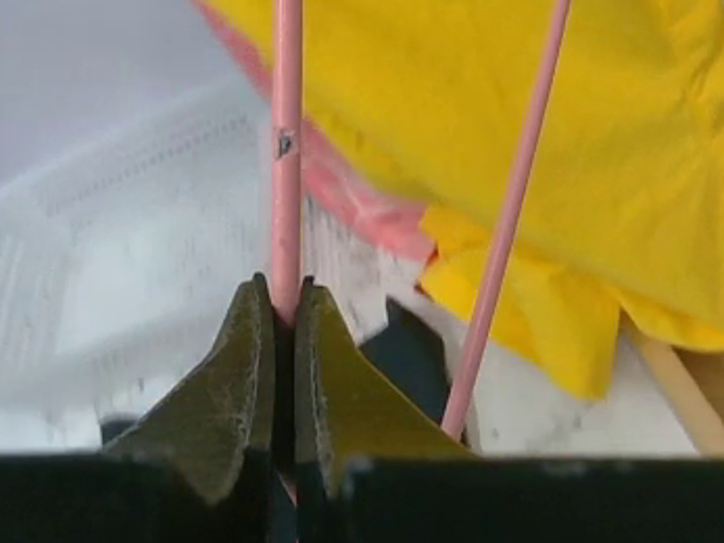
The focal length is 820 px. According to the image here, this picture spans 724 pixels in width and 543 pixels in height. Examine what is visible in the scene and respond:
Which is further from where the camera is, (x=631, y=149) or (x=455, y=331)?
(x=455, y=331)

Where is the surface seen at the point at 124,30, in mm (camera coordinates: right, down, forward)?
(-230, -233, 755)

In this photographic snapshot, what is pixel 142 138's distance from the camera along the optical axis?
0.791 meters

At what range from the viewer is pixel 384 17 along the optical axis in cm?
37.6

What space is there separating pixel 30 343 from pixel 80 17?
32.4cm

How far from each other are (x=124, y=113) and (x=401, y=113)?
21.37 inches

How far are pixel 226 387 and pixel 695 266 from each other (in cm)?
36.8

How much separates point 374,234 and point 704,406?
0.998 ft

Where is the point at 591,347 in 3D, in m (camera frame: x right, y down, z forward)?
(0.125, 0.040, 0.463)

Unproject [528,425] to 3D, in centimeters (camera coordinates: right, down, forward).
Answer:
(10.6, 9.7, 54.7)

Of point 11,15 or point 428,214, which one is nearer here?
point 428,214

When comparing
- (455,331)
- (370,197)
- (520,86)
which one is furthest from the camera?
(370,197)

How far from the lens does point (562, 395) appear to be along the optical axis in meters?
0.546

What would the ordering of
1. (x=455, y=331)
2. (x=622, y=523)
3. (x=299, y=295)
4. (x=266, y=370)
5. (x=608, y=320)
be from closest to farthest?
(x=622, y=523), (x=266, y=370), (x=299, y=295), (x=608, y=320), (x=455, y=331)

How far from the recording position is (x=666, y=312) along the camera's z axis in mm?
441

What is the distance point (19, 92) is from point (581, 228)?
631 mm

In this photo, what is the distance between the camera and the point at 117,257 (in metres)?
0.833

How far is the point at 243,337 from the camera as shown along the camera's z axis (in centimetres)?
11.4

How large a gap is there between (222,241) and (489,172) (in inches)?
16.89

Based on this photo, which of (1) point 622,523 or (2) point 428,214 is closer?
(1) point 622,523

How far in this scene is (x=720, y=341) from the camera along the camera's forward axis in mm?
439

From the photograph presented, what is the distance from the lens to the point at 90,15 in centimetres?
73.8

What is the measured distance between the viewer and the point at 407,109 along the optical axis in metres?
0.381
